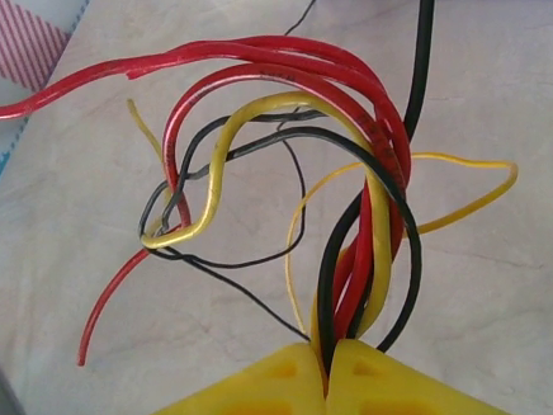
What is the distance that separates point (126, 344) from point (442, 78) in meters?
0.279

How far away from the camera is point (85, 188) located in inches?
18.68

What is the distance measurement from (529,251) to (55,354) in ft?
1.224

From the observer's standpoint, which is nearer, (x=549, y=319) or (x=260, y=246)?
(x=549, y=319)

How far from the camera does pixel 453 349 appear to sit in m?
0.220

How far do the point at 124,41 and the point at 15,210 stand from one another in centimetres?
21.6

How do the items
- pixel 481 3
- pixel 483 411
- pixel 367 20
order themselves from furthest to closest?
pixel 367 20
pixel 481 3
pixel 483 411

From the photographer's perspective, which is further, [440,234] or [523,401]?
[440,234]

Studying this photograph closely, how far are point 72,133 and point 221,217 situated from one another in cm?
26.5

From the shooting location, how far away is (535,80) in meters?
0.229

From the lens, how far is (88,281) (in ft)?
1.395

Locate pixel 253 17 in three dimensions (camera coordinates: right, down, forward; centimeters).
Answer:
(-1.8, -15.1, 39.0)

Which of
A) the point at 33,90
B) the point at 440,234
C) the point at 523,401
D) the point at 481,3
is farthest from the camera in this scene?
the point at 33,90

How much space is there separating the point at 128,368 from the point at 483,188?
267 mm

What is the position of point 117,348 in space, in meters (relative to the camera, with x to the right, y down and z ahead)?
(-0.114, 0.101, 0.374)

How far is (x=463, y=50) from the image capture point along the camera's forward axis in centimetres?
25.9

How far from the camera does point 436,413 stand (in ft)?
0.222

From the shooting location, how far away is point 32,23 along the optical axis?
631 millimetres

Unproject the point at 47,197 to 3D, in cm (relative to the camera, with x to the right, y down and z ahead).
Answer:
(-23.0, -1.1, 52.0)

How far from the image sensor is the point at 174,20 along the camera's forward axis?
1.527 ft

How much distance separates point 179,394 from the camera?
0.320 m

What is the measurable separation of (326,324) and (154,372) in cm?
28.3

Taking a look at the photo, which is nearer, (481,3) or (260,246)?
(481,3)
